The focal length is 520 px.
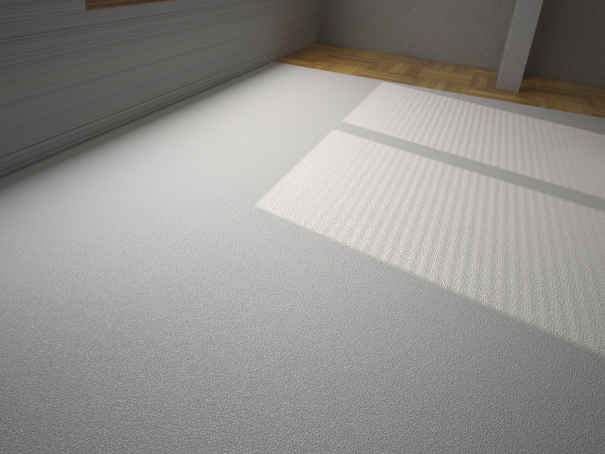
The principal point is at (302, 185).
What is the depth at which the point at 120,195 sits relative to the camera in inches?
89.6

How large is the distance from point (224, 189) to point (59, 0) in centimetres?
115

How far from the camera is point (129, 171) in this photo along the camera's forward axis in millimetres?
2506

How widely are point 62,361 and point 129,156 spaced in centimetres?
143

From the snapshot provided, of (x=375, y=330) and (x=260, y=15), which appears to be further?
(x=260, y=15)

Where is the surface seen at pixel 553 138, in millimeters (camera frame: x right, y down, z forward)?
(1734, -321, 3603)

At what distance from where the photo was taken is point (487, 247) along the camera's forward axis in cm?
216

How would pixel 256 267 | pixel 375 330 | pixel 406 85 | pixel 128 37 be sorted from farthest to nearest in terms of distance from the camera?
pixel 406 85 → pixel 128 37 → pixel 256 267 → pixel 375 330

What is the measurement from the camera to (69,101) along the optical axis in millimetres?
2607

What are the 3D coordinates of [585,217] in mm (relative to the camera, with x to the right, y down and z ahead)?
(1358, 156, 2503)

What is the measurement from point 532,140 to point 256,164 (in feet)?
6.41

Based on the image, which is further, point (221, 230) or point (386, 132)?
point (386, 132)

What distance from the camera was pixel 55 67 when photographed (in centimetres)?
247

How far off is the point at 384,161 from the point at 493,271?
1.08 meters

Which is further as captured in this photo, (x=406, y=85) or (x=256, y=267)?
(x=406, y=85)

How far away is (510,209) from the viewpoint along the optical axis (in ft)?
8.24

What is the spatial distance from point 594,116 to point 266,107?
8.84 feet

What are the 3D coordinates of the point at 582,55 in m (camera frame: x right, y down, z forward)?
(2.85, -1.32, 5.32)

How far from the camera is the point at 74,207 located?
2151 millimetres

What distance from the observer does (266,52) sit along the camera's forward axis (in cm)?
480

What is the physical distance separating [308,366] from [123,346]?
0.52 metres

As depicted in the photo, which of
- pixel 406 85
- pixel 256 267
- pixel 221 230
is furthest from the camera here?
pixel 406 85

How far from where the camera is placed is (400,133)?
11.1 feet
